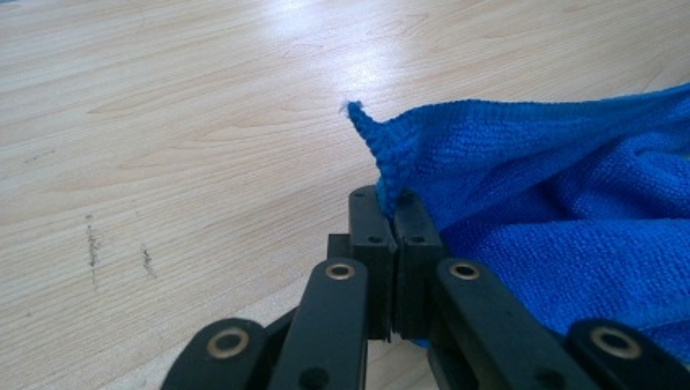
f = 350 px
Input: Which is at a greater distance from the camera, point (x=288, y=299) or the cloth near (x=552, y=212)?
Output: the cloth near (x=552, y=212)
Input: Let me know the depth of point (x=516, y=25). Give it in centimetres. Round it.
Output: 28 cm
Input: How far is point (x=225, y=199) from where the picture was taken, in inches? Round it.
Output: 7 in
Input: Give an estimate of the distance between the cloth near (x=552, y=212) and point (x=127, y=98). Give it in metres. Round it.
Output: 0.25 m
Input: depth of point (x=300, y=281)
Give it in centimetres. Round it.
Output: 15 cm
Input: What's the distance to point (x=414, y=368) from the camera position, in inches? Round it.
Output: 5 in
